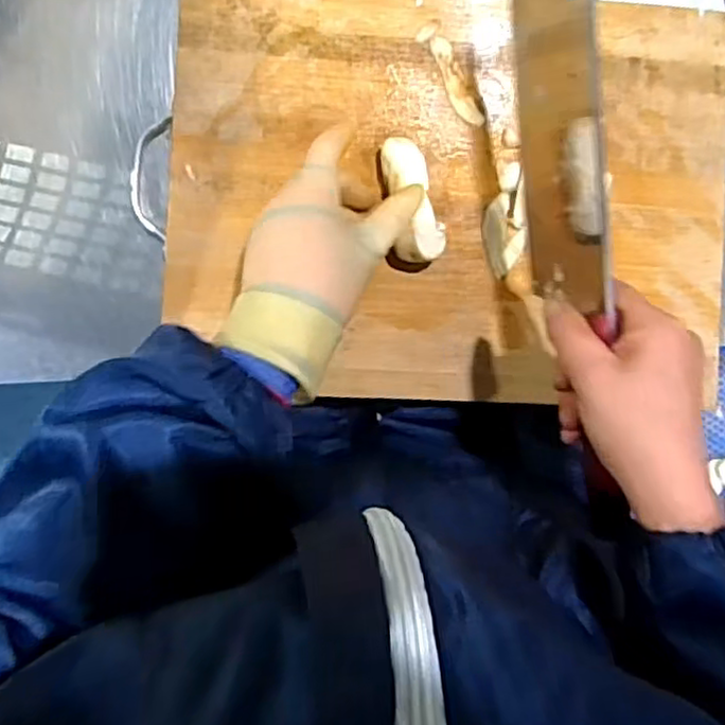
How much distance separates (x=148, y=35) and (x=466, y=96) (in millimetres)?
216

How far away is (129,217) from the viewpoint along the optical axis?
1.519 ft

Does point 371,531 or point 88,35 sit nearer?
point 371,531

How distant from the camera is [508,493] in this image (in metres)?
0.46

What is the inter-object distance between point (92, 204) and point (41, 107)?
7.2 centimetres

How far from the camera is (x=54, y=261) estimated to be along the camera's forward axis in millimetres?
468

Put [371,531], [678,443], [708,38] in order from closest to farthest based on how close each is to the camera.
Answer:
1. [371,531]
2. [678,443]
3. [708,38]

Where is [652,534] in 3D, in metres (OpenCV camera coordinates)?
(0.133, 0.076, 0.328)

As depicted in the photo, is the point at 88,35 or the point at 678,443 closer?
the point at 678,443

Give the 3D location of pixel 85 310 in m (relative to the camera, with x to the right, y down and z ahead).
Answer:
(-0.183, -0.039, 0.476)

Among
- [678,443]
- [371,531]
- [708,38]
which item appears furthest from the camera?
[708,38]

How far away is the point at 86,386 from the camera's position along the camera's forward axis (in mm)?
344

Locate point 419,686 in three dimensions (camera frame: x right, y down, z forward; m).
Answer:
(0.015, 0.079, 0.192)

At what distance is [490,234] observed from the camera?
454mm

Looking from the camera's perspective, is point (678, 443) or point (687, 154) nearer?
point (678, 443)

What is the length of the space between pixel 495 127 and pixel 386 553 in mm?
307

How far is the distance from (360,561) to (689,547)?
167 mm

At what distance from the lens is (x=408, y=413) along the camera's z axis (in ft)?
1.69

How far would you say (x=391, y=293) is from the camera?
0.46m

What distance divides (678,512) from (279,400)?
193 mm

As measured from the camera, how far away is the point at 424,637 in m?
0.21

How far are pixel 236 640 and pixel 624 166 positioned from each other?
15.01 inches

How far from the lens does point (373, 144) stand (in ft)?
1.45
